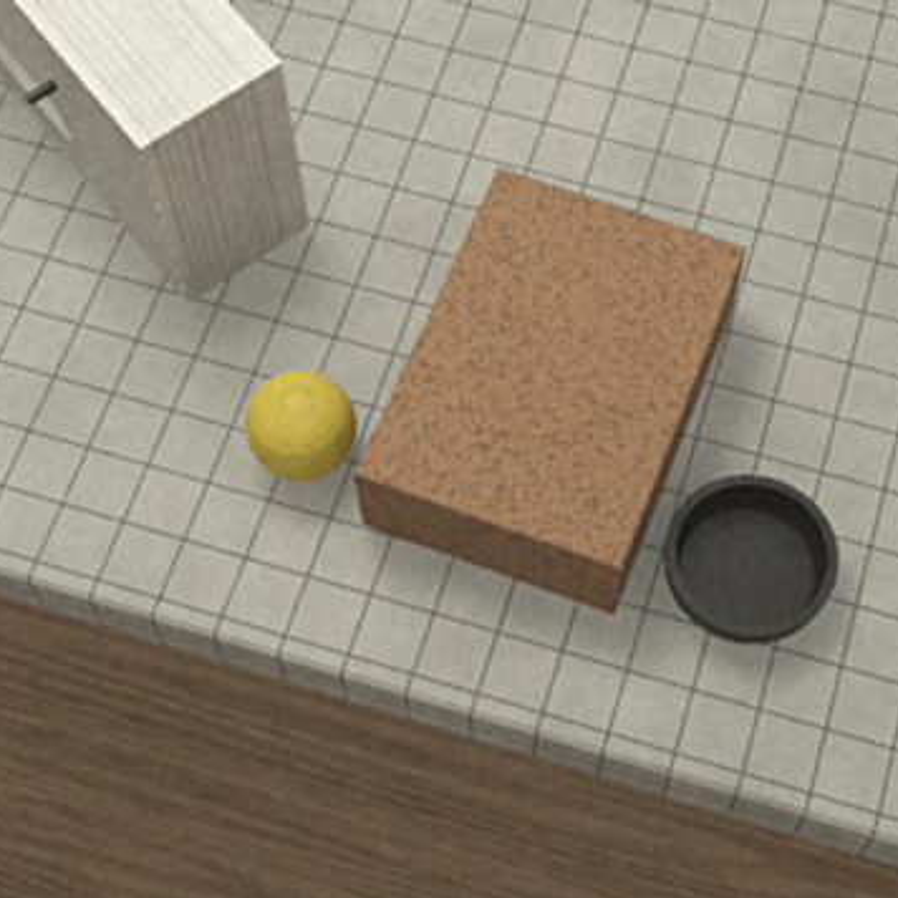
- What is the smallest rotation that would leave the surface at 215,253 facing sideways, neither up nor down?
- about 0 deg
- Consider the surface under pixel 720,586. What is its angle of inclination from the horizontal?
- about 0 deg
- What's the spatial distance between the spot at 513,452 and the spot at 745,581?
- about 97 millimeters
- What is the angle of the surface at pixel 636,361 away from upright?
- about 90 deg
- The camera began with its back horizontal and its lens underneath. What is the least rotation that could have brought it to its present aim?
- about 26 deg
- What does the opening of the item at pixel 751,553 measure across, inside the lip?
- about 53 millimeters
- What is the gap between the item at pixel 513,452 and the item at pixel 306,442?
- about 11 millimeters
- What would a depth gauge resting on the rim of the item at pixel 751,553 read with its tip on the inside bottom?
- about 16 millimeters
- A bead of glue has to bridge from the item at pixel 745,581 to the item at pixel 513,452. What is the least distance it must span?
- about 8 millimeters
